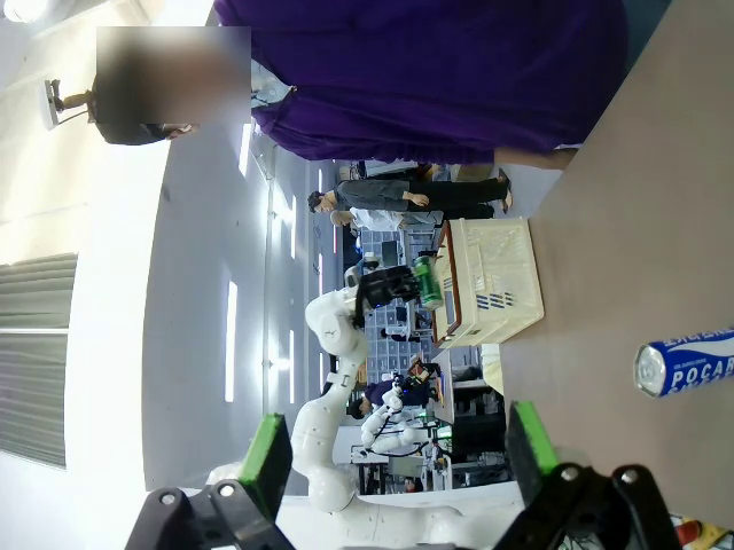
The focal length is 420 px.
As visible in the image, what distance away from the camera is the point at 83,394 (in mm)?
1862

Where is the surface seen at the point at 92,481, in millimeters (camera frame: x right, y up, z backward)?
(-1497, -1086, -1721)

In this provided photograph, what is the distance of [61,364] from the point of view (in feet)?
6.434

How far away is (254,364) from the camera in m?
3.222

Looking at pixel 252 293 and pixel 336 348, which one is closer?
pixel 336 348

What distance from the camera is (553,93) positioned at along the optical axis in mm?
647

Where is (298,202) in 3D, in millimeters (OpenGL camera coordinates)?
(-760, 904, -4543)

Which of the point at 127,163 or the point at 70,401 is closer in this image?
the point at 70,401

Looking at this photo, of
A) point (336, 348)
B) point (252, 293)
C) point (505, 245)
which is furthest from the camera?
point (252, 293)

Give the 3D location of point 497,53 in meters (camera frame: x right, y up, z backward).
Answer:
(0.215, 0.379, -0.587)

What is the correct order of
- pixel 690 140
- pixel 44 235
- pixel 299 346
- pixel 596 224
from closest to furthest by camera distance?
pixel 690 140
pixel 596 224
pixel 44 235
pixel 299 346

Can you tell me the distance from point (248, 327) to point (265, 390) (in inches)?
24.02

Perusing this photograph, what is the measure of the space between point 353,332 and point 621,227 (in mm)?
691

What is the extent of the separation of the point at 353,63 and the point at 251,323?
2.867 metres

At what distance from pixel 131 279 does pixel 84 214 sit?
0.725 metres

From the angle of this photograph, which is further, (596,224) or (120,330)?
(120,330)

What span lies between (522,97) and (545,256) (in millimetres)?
351

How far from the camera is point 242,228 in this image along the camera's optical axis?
10.534ft

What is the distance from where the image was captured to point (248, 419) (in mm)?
3028

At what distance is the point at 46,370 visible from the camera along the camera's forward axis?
6.400 ft

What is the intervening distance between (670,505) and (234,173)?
3.284 metres

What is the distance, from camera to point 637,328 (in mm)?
511

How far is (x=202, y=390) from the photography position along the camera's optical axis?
2470 mm
